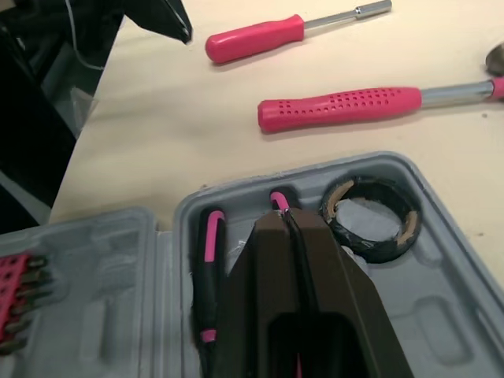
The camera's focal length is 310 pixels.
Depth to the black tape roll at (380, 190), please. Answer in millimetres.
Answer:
Somewhere near 161 millimetres.
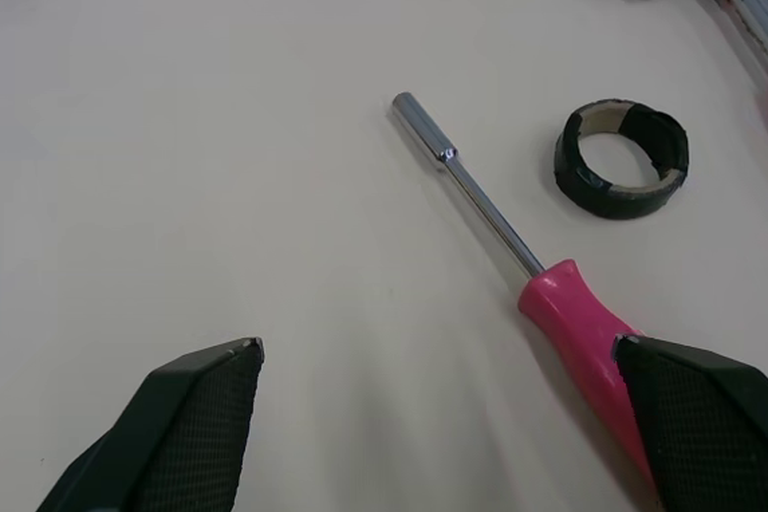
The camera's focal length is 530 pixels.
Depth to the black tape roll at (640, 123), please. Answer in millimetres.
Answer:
Somewhere near 183 millimetres.
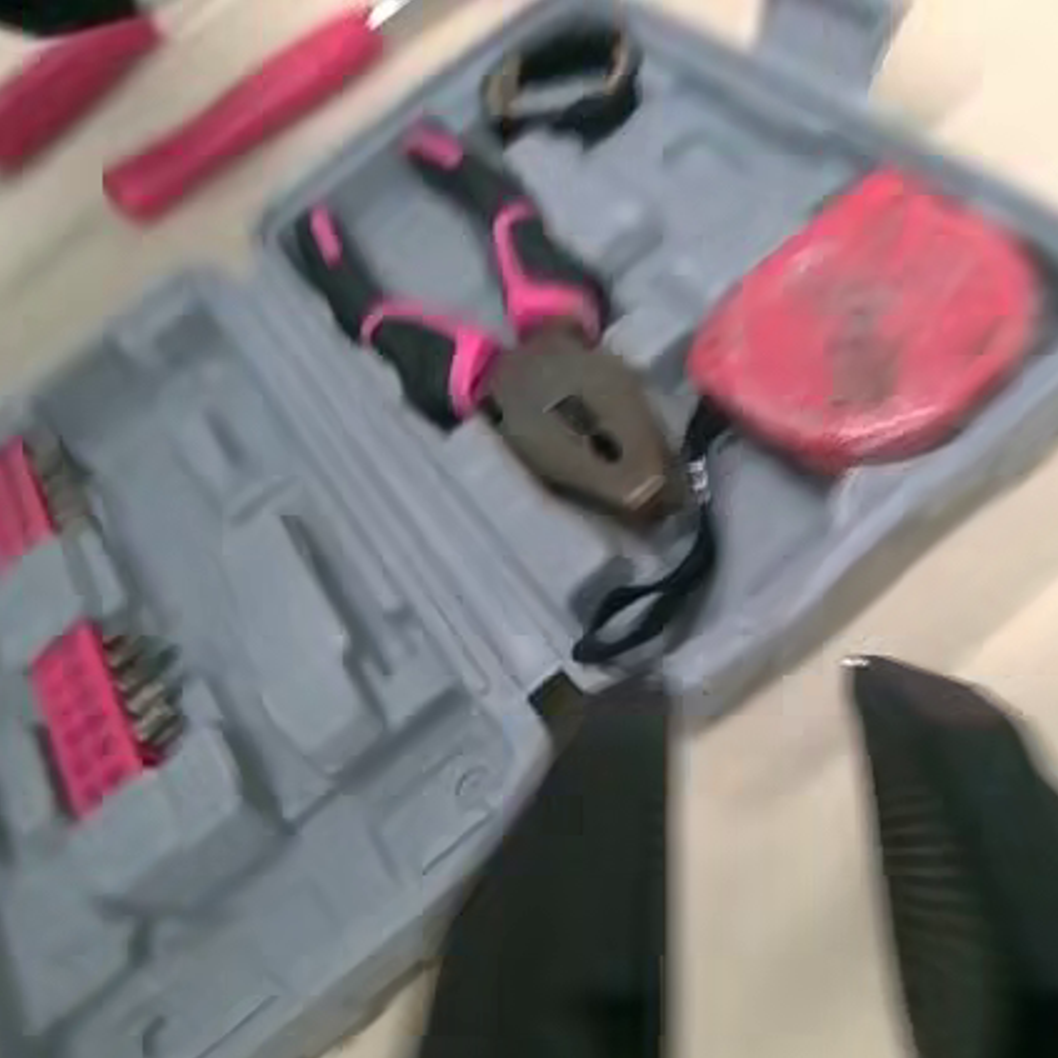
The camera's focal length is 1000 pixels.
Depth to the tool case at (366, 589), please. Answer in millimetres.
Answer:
Somewhere near 213 millimetres.
